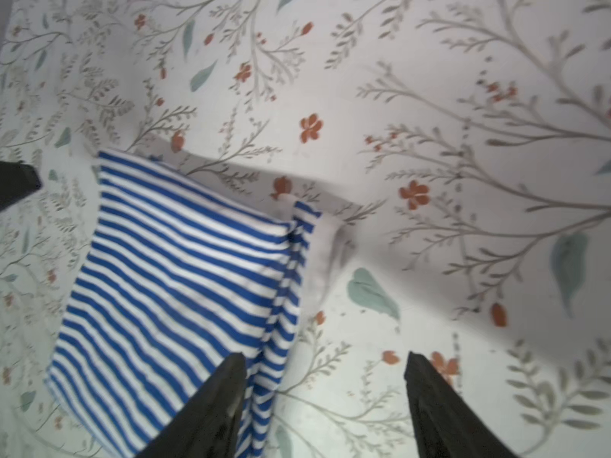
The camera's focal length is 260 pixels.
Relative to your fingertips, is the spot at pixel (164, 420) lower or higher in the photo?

The spot at pixel (164, 420) is lower in the photo.

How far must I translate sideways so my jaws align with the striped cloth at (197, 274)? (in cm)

Estimate: 8.0 centimeters left.

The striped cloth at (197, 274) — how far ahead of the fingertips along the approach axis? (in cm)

About 7.0 centimeters along the axis.

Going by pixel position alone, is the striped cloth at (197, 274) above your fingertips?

Yes.

